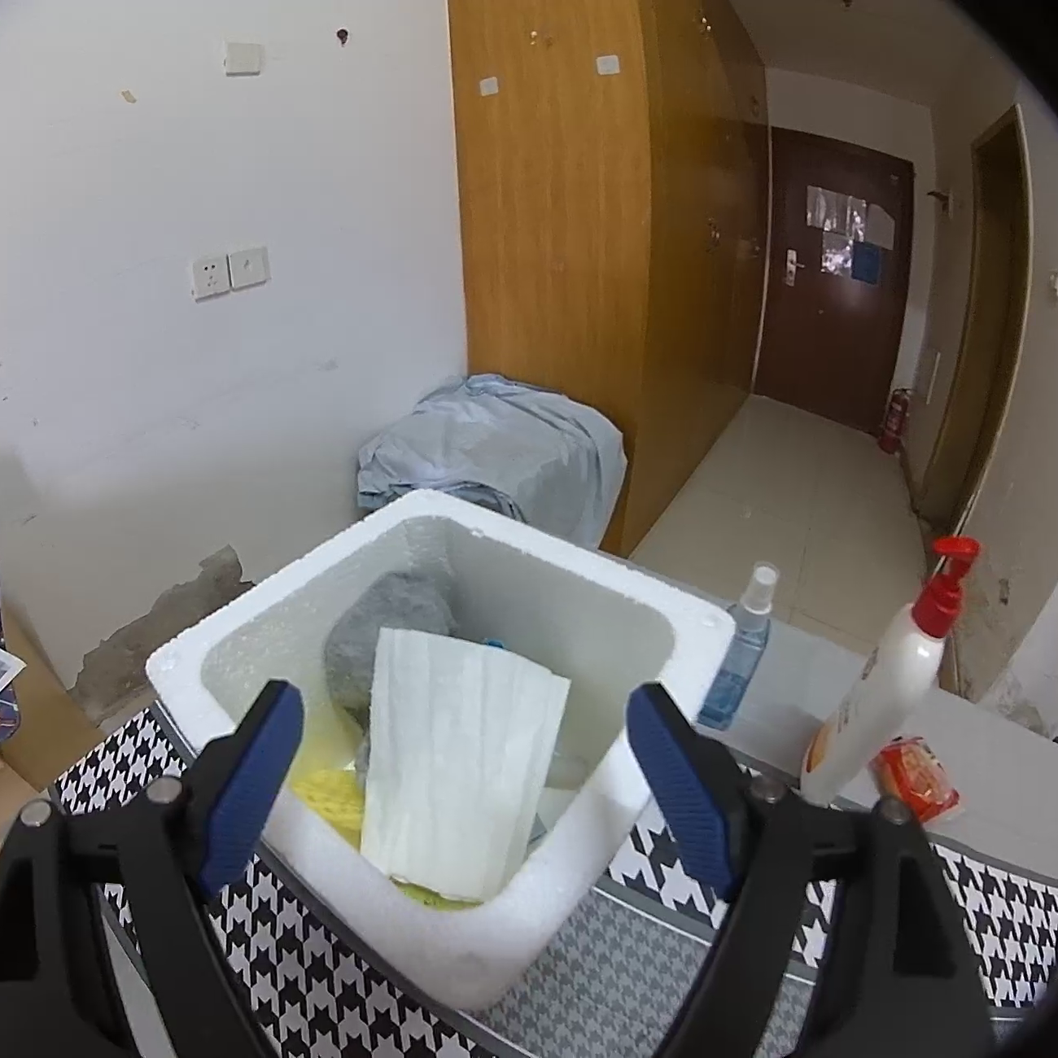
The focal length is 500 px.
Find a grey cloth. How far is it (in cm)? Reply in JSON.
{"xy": [357, 635], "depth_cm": 23.1}
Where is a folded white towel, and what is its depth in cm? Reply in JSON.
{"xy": [456, 774], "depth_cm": 20.4}
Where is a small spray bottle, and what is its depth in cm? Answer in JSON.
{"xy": [741, 652], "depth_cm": 27.5}
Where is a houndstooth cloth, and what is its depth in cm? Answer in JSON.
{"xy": [268, 961], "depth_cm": 19.6}
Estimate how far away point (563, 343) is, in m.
1.297
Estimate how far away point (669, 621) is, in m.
0.183
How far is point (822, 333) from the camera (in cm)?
250.1
